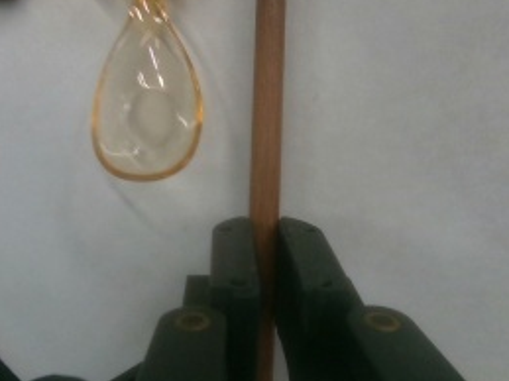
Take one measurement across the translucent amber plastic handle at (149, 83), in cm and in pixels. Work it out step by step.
Physical size: about 2.6 cm
Opposite edges: (99, 83), (197, 83)
Apparent size = 197 - 99 = 98 px
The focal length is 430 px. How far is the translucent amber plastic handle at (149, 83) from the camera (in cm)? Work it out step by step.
Distance = focal length * physical size / apparent size = 430 * 2.6 / 98 = 11.4 cm
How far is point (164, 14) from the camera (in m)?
0.108
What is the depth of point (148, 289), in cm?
11.9
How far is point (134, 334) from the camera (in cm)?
12.0
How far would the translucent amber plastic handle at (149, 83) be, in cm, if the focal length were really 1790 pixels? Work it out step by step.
Distance = focal length * physical size / apparent size = 1790 * 2.6 / 98 = 47.5 cm
